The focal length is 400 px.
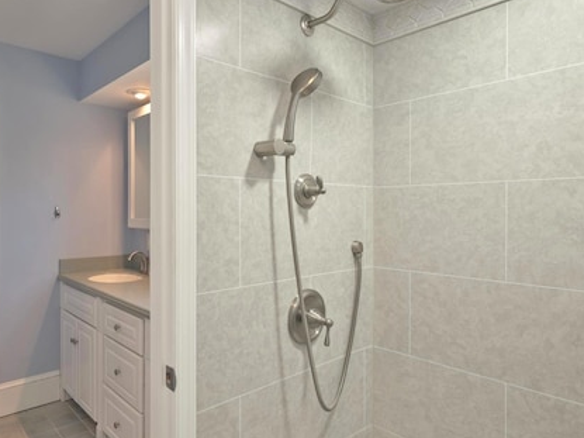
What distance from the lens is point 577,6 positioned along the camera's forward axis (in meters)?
1.27

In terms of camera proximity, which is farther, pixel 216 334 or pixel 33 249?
pixel 33 249

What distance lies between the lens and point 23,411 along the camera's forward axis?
239cm

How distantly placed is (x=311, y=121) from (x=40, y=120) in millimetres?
2135

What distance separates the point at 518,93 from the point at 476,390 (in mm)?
977

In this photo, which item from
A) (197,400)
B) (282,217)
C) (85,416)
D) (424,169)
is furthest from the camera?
(85,416)

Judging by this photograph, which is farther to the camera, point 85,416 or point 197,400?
point 85,416

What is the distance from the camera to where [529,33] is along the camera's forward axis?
1335 mm

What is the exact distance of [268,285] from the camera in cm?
124

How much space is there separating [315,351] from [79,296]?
1681 millimetres

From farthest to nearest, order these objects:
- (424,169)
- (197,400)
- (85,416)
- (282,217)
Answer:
(85,416)
(424,169)
(282,217)
(197,400)

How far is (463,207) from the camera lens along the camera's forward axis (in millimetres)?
1445

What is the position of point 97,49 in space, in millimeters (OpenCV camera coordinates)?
(-1273, -1094, 2521)

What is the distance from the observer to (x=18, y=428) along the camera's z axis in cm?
219

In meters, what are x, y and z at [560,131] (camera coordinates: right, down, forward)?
(0.78, -0.25, 1.27)

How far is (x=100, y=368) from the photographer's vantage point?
6.73ft

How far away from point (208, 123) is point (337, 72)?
636mm

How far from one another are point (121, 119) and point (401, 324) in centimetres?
253

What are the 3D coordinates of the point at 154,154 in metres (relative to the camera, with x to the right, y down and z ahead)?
(-0.38, -0.18, 1.06)

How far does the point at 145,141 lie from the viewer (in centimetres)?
273

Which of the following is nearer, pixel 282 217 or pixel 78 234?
pixel 282 217

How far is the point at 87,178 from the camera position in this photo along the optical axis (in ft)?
9.13

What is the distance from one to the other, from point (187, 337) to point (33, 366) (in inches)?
86.9
